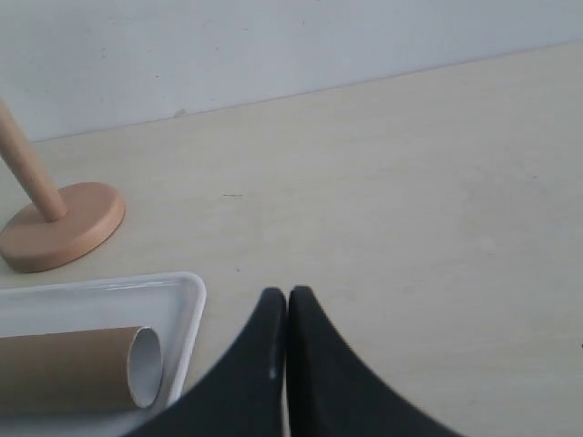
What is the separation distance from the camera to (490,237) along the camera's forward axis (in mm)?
368

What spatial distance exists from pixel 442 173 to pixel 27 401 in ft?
1.281

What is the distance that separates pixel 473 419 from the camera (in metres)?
0.257

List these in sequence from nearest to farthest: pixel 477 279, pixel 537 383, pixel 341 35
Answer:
pixel 537 383 → pixel 477 279 → pixel 341 35

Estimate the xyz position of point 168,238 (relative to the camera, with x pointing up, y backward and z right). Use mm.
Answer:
(-39, -454, -123)

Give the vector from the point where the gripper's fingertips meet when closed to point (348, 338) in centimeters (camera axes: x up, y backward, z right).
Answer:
(-6.5, -19.7, 4.1)

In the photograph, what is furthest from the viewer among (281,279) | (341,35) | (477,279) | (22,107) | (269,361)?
(22,107)

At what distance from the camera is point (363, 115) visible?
588 mm

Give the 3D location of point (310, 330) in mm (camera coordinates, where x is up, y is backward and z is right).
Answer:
(-27, -92, 4)

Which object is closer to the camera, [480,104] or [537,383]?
[537,383]

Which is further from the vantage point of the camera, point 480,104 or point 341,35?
point 341,35

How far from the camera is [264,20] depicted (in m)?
0.611

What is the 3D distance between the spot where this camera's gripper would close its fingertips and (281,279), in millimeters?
258

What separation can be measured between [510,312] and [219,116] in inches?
19.50

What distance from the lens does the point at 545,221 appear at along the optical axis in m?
0.370

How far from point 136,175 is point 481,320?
441 mm

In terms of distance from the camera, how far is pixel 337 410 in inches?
2.58

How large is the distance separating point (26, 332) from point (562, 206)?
0.466 metres

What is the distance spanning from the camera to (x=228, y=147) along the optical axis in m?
0.591

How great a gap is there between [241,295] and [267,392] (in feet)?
1.006

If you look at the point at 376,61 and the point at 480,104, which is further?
the point at 376,61

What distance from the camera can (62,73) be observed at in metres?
0.654

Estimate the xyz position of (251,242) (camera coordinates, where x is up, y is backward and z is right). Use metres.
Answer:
(-0.040, -0.423, -0.036)

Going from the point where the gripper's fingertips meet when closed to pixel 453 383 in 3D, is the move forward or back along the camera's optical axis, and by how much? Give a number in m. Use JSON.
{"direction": "forward", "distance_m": 0.156}

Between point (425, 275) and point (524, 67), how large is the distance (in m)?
0.402

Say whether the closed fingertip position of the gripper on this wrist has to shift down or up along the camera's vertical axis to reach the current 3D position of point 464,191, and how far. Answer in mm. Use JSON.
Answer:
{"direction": "up", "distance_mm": 40}

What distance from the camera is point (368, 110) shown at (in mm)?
595
